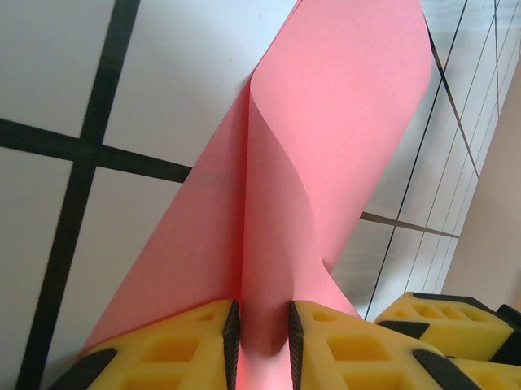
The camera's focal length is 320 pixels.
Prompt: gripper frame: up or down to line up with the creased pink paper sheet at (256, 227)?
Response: Up.

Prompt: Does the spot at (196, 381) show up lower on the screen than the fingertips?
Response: Yes.

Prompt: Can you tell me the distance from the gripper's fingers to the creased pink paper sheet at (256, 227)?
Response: 2.6 centimetres.

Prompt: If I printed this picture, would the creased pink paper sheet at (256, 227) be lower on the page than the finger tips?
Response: No.

